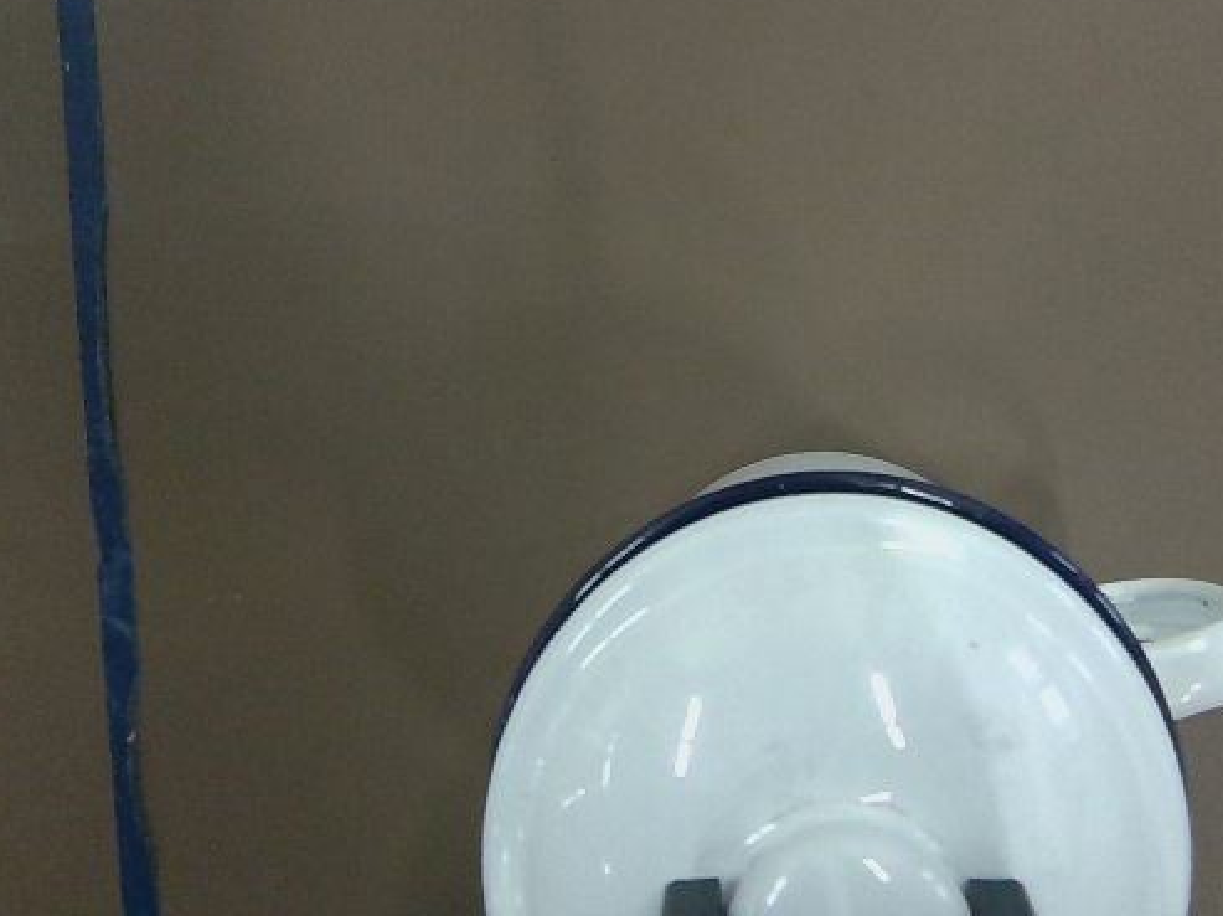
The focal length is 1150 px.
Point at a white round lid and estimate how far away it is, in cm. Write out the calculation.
Position in the image: (809, 644)
Opposite edges: (514, 695), (1157, 695)
Apparent size = 1157 - 514 = 643 px
True size ≈ 10.1 cm
Distance = focal length × true size / apparent size = 1150 × 10.1 / 643 = 18.1 cm
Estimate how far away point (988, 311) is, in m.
0.286
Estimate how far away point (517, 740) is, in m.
0.178
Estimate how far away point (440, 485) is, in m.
0.291
